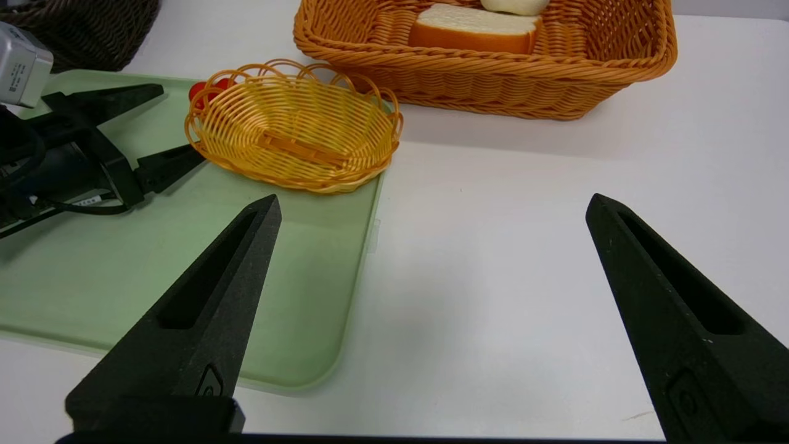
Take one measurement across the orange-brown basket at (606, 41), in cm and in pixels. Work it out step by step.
Real size ≈ 26.2 cm
Edges: (321, 59), (675, 59)
Apparent size = 675 - 321 = 354 px
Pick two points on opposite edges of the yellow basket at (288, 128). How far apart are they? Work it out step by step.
Real size ≈ 18.1 cm
Edges: (194, 96), (395, 149)
Apparent size = √((395 - 194)² + (149 - 96)²) = 208 px
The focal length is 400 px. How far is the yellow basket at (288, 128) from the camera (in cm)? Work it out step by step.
Depth = focal length · real size / apparent size = 400 · 18.1 / 208 = 34.8 cm
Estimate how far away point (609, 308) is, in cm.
29.2
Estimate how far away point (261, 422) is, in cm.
27.1
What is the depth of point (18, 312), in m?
0.32
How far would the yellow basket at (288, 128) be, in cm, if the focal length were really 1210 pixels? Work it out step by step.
Depth = focal length · real size / apparent size = 1210 · 18.1 / 208 = 105.3 cm
